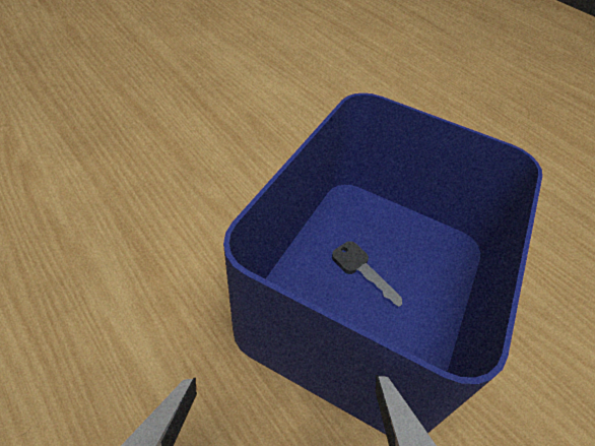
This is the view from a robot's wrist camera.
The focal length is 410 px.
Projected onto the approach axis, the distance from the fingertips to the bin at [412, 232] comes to 133 mm.
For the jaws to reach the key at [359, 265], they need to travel 37 mm to the right, 10 mm up and 104 mm forward.
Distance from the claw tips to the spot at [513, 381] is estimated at 136 mm.
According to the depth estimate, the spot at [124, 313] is 216 mm from the camera.
